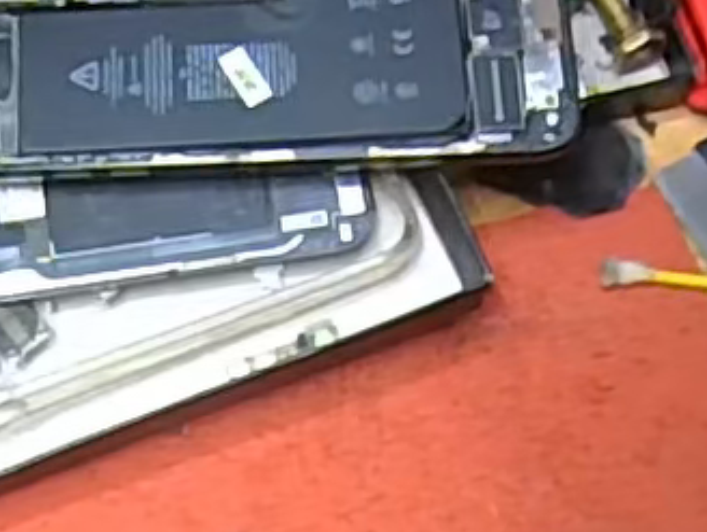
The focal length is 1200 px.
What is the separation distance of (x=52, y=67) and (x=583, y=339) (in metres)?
0.145

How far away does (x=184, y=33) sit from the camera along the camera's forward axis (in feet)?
0.948

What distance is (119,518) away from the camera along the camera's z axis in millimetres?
270

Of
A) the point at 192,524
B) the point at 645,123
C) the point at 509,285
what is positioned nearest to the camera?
the point at 192,524

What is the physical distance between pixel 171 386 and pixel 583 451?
0.324 ft

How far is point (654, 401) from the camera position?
0.296m

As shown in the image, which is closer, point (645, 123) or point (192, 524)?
point (192, 524)

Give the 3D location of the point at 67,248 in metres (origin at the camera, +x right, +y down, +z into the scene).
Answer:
(-0.067, -0.004, 0.280)

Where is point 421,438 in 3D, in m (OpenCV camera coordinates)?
(0.016, 0.041, 0.286)

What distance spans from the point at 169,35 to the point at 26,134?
4.2 centimetres

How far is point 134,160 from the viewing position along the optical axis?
0.914 feet

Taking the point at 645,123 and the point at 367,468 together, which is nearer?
the point at 367,468

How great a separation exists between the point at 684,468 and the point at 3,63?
0.190 meters

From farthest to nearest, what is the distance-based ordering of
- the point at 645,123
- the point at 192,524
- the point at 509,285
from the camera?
the point at 645,123 → the point at 509,285 → the point at 192,524

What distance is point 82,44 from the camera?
0.941 ft

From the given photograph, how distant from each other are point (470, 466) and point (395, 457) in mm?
18

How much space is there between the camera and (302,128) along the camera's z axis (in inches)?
11.13

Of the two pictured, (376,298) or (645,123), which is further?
(645,123)

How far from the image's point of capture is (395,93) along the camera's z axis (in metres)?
0.287

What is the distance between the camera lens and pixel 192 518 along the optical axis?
272 millimetres

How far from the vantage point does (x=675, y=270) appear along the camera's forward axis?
1.023 ft

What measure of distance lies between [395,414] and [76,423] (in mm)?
76

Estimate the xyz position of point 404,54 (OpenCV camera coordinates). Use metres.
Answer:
(0.012, -0.050, 0.290)
